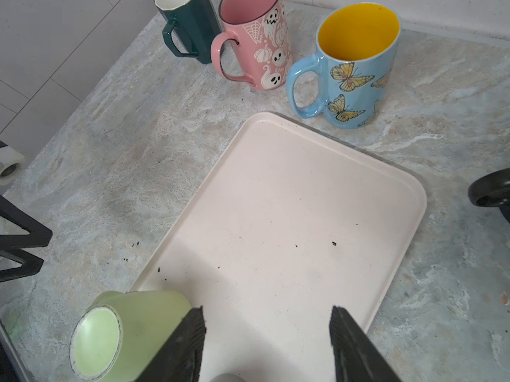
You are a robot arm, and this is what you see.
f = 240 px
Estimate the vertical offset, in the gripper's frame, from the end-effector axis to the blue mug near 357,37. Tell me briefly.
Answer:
You'd move 10.9 centimeters up.
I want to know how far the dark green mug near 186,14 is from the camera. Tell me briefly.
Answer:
37.5 centimeters, roughly.
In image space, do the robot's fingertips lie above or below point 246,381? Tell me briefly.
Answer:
In the photo, the robot's fingertips are above point 246,381.
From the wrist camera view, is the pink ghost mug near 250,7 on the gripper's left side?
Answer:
yes
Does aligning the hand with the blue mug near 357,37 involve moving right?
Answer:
yes
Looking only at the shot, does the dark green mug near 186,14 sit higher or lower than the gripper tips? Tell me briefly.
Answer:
The dark green mug near 186,14 is higher in the shot.
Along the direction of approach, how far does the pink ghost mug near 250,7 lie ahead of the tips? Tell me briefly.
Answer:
Roughly 36.9 centimeters ahead of the tips.
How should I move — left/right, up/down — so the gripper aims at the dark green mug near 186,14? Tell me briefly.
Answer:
11.9 centimeters to the left and 14.4 centimeters up.
